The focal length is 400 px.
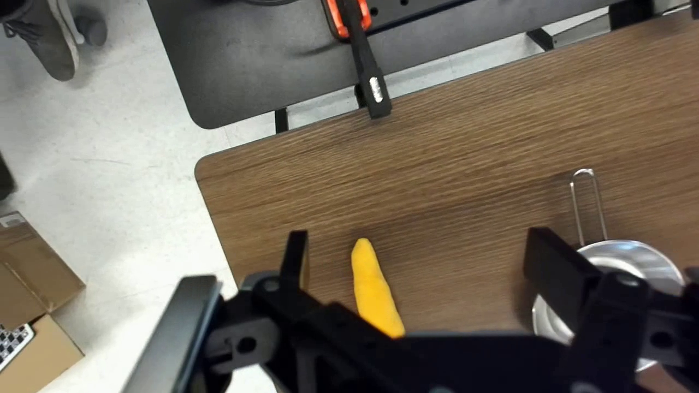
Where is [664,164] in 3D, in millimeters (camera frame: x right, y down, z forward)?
(279, -30, 356)

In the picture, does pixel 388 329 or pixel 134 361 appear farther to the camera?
pixel 134 361

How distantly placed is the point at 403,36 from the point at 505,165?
0.14m

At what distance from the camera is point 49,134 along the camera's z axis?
1062mm

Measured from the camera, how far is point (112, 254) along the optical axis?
1.14 m

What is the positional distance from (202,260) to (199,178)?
84.7 cm

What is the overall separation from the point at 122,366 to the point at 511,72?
1.40 metres

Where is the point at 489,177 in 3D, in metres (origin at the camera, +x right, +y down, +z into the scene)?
(0.126, -0.019, 0.361)

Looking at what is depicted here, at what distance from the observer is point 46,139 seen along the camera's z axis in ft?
3.50

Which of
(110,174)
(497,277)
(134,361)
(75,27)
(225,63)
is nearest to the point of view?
(225,63)

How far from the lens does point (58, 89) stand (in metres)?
1.03

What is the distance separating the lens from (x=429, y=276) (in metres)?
0.39

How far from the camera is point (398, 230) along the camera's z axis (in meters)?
0.38

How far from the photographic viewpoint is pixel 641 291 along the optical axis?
0.344ft

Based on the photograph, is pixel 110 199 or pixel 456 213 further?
pixel 110 199

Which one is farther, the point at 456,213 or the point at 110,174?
the point at 110,174

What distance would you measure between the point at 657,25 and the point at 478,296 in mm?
277

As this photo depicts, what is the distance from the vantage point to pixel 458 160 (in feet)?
1.17

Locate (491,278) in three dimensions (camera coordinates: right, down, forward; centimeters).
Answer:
(13.7, 7.8, 38.7)

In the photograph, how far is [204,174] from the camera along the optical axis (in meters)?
0.37

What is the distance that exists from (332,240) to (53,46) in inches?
34.03

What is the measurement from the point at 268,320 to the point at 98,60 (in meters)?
1.16

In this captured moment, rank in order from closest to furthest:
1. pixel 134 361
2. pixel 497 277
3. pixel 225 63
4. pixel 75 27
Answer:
pixel 225 63 → pixel 497 277 → pixel 75 27 → pixel 134 361
